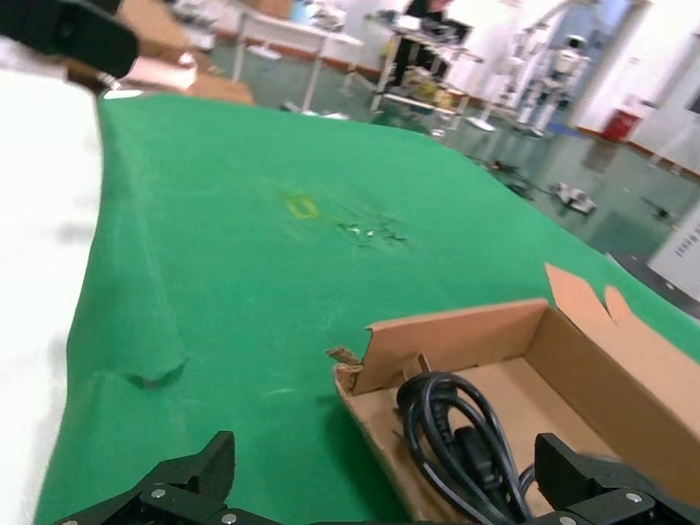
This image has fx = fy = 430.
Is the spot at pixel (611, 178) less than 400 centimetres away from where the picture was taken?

No.

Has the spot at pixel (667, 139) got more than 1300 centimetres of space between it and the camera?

No.

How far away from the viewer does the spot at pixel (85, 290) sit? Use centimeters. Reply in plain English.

Roughly 26 centimetres from the viewpoint.

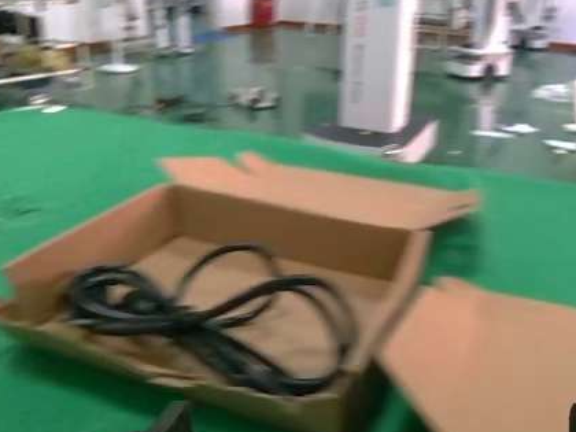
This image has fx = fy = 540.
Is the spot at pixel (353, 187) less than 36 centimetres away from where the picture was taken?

No.

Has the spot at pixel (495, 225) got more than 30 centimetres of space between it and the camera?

Yes.

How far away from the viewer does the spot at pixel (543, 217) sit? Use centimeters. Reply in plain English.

Roughly 57 centimetres from the viewpoint.

